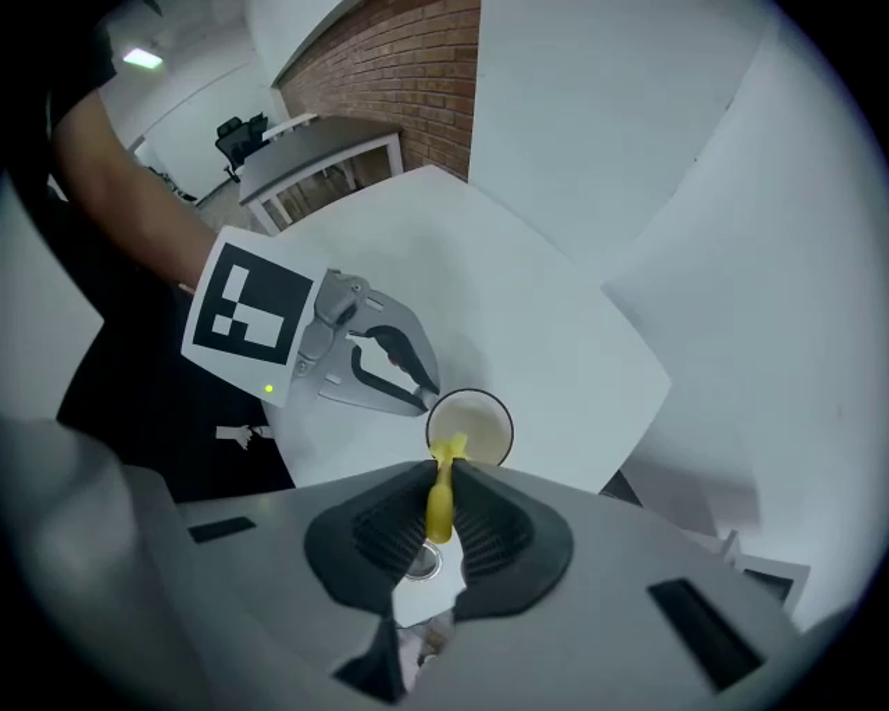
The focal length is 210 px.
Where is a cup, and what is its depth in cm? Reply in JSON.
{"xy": [467, 411], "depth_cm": 19.5}
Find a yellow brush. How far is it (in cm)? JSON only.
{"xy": [442, 520], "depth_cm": 9.1}
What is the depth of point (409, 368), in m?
0.208
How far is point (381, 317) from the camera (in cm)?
16.6
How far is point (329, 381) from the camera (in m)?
0.145
